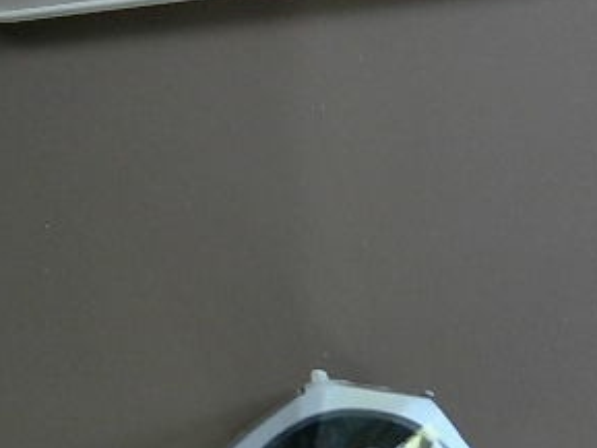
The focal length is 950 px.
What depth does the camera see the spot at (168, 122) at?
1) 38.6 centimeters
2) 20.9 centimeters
1) 38.6 centimeters

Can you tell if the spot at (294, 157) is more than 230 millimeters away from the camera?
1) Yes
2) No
1) Yes

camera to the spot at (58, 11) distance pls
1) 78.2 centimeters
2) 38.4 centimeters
2) 38.4 centimeters

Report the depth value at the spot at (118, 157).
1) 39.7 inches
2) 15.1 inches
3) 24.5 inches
2) 15.1 inches

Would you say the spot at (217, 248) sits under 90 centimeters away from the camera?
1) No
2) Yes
2) Yes

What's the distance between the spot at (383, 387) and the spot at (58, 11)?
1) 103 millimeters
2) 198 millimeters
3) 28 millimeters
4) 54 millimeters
2) 198 millimeters

